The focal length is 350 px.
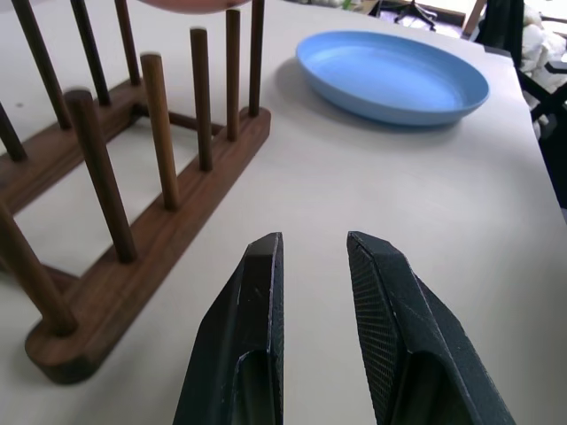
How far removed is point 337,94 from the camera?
0.995 feet

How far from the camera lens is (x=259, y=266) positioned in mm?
79

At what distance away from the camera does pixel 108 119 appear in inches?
9.75

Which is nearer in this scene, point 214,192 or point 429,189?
point 214,192

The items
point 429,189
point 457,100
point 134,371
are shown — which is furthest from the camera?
point 457,100

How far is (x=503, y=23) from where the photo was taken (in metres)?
1.022

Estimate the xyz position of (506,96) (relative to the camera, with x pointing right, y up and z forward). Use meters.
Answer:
(0.254, 0.134, 0.396)

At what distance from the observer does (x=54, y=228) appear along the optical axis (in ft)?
0.625

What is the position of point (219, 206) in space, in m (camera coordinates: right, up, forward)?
(-0.040, 0.004, 0.216)

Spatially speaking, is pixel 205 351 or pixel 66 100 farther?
pixel 66 100

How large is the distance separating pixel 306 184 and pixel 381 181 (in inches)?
2.21

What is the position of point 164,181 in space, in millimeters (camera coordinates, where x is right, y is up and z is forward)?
(-60, 16, 175)

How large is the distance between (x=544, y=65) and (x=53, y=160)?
131.7 centimetres

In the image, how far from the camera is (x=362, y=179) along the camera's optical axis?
9.96 inches

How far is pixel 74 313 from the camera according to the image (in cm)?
13.8

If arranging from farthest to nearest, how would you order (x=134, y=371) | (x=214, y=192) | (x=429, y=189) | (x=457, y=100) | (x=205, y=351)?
(x=457, y=100) > (x=429, y=189) > (x=214, y=192) > (x=134, y=371) > (x=205, y=351)

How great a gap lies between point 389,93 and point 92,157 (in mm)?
313

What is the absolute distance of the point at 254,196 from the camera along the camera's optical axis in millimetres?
227

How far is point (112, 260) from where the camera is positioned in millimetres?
158

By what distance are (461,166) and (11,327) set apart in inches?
11.99

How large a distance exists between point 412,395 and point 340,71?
0.374 m

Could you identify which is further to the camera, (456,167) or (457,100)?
(457,100)
